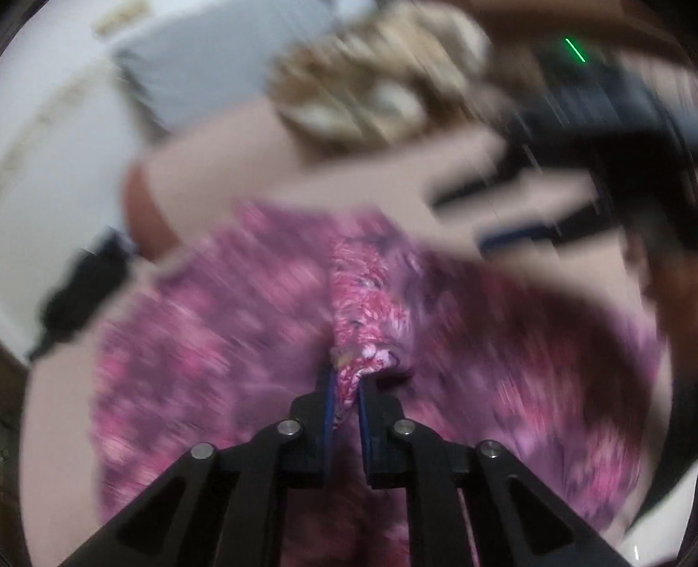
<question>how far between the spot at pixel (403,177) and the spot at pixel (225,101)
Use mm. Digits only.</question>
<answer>481</answer>
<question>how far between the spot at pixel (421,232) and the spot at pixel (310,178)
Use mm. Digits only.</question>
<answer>311</answer>
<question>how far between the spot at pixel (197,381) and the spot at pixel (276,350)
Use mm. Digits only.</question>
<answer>81</answer>
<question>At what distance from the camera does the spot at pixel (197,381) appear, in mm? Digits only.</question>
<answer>208</answer>
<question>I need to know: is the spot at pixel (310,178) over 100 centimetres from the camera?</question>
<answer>no</answer>
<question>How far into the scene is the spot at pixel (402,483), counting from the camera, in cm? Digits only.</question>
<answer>6.3</answer>
